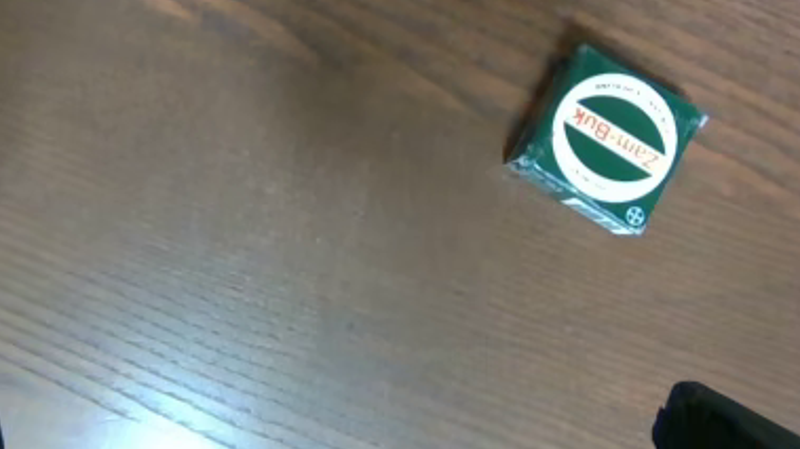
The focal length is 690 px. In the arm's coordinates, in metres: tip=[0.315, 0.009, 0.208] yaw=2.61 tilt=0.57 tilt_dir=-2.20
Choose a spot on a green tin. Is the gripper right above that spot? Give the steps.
Green tin: at (600, 148)
Spot straight below the gripper: (289, 306)
Gap right in the picture: about 0.133 m
Gap up in the picture: about 0.070 m
Picture right, in the arm's axes = (cos(yaw), sin(yaw)) = (cos(2.61), sin(2.61)) = (-0.862, 0.507)
Picture up, in the arm's axes = (-sin(yaw), cos(yaw)) = (-0.507, -0.862)
Move = gap right * picture right + gap up * picture up = 0.133 * (-0.862, 0.507) + 0.070 * (-0.507, -0.862) = (-0.150, 0.007) m
Goal = tip + move = (0.315, 0.009) + (-0.150, 0.007) = (0.165, 0.016) m
Distance to move = sqrt((-0.150)^2 + 0.007^2) = 0.150 m
Lined up (within 0.02 m)? 0.150 >= 0.02, so no
